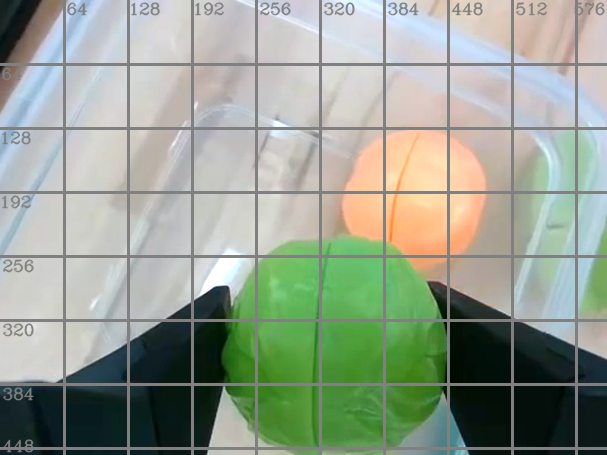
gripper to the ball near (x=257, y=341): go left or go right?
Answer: left
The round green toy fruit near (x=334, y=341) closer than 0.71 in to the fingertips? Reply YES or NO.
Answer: NO
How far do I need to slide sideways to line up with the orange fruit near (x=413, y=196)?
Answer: right by 1.2 in
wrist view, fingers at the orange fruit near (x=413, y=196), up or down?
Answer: up
